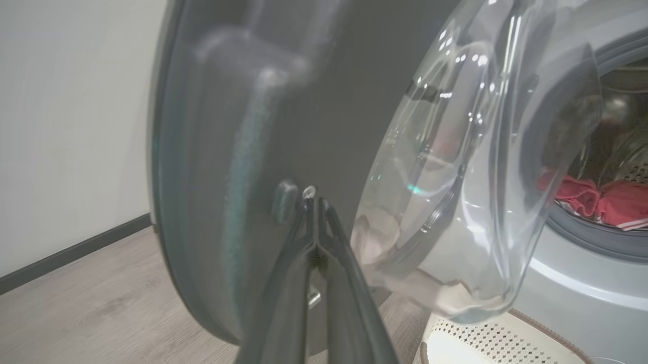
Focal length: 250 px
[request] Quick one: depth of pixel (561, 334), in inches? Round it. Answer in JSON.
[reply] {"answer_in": 19}
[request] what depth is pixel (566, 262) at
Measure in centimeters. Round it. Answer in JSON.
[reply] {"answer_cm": 44}
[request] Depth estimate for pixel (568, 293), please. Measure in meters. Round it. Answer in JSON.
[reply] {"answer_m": 0.44}
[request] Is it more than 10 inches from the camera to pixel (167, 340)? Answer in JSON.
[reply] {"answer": true}
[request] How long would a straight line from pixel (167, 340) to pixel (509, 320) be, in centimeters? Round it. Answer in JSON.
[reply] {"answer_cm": 72}
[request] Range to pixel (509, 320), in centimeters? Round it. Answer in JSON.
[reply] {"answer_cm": 49}
